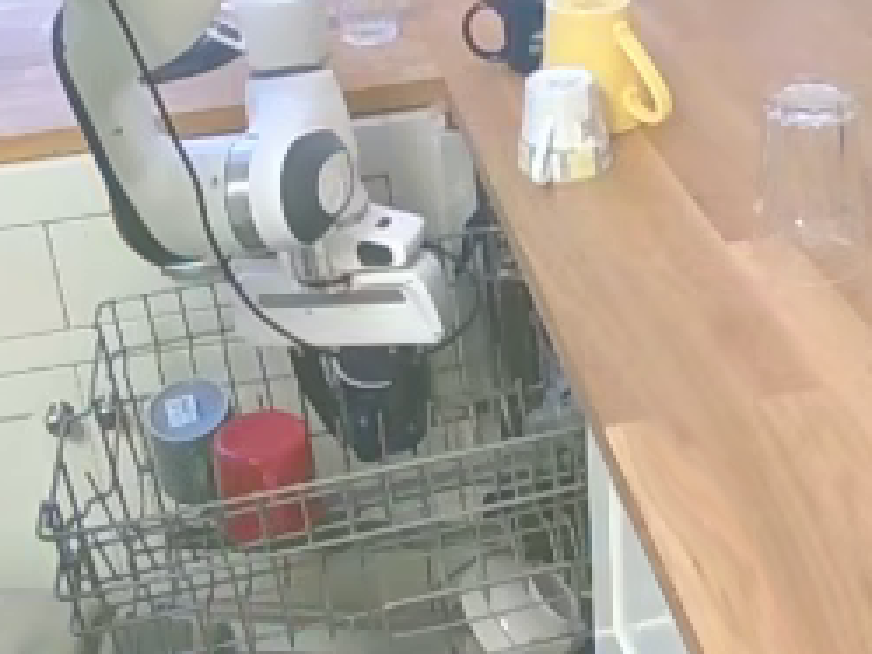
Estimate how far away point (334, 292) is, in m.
1.192
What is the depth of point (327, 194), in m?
1.066
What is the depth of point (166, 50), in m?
0.915
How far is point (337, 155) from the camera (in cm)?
109.2
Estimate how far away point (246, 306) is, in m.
1.220
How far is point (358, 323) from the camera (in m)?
1.193
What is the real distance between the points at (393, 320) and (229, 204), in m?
0.207
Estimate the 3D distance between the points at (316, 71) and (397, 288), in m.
0.199
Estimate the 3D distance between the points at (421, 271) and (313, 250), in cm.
9.3
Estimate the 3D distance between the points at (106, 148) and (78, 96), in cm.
5.5
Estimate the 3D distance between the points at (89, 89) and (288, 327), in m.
0.338
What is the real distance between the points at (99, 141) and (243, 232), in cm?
12.8
